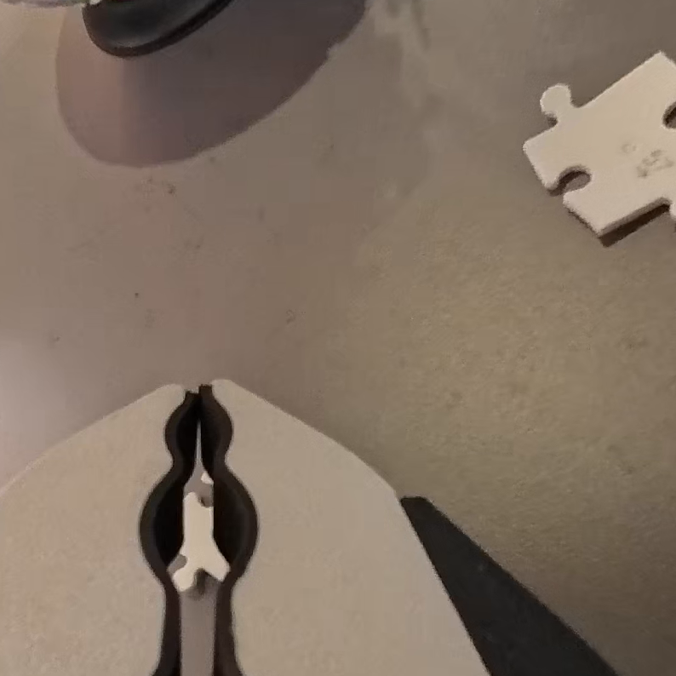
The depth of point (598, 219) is 14.1 cm.
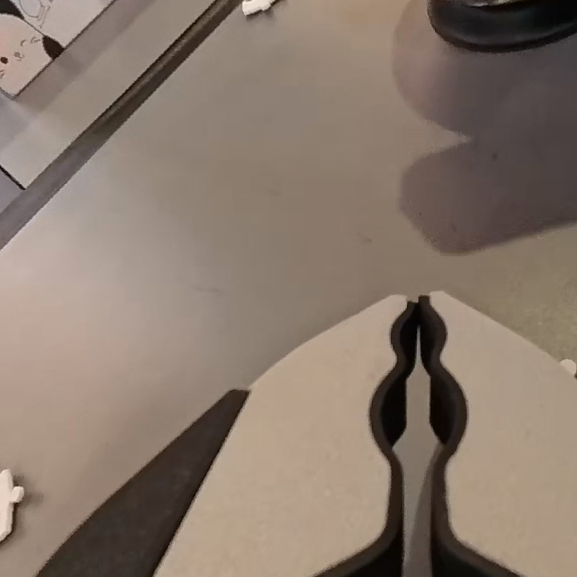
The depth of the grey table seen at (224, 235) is 25.3 cm.
